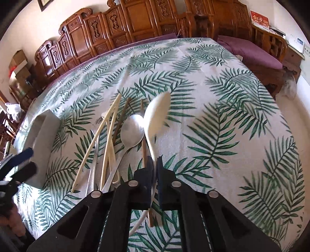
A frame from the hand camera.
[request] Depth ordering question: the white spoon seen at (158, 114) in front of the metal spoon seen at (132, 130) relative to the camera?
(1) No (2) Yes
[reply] 2
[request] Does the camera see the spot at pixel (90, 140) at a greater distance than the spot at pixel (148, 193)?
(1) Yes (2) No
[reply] 1
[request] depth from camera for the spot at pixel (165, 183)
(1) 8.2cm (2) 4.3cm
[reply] 1
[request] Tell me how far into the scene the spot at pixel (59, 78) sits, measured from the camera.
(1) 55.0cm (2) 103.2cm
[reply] 2
